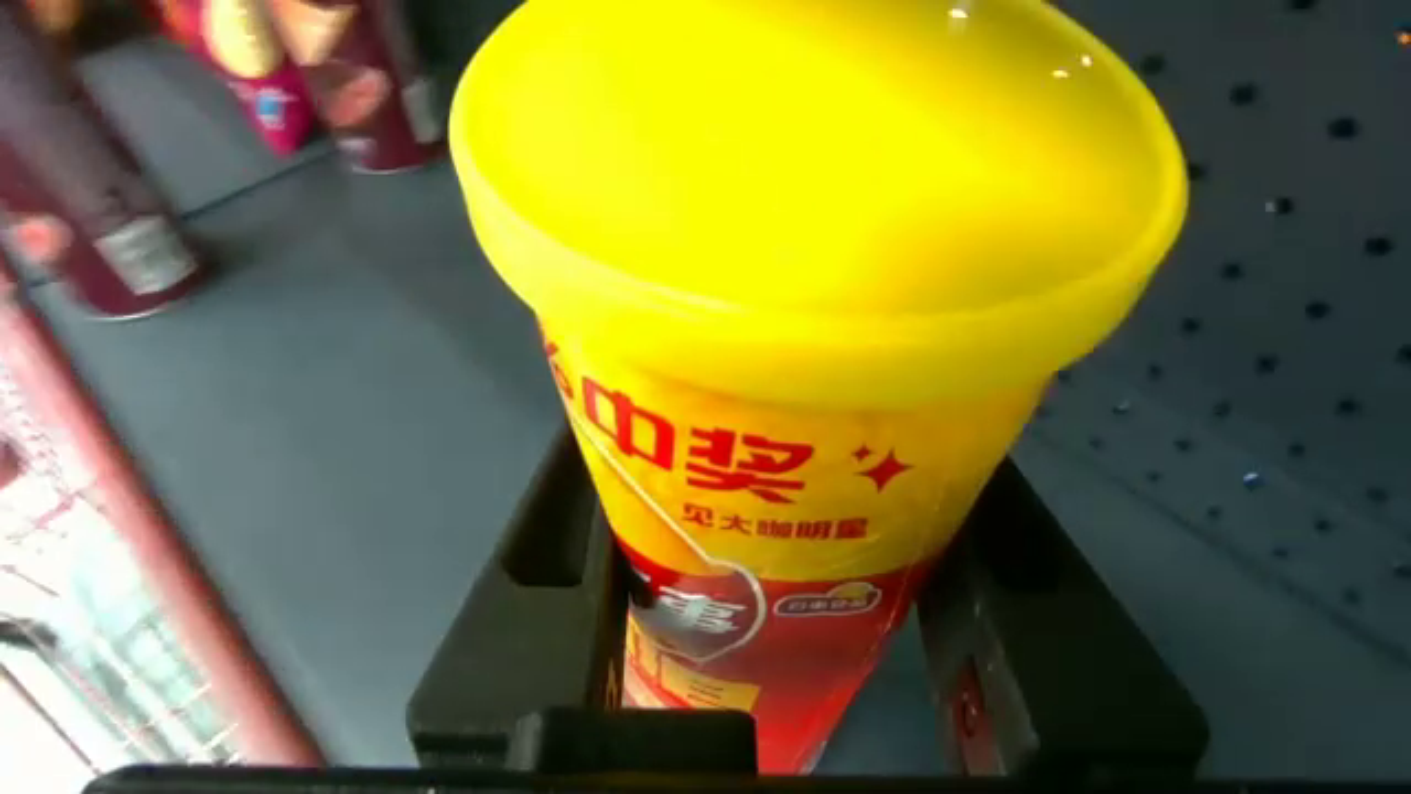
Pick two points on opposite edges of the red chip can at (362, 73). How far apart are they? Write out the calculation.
True size ≈ 6.4 cm
Opposite edges: (314, 98), (412, 48)
Size in pixels = √((412 - 314)² + (98 - 48)²) = 110 px
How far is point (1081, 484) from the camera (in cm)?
31.7
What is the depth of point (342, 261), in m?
0.398
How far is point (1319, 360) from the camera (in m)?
0.242
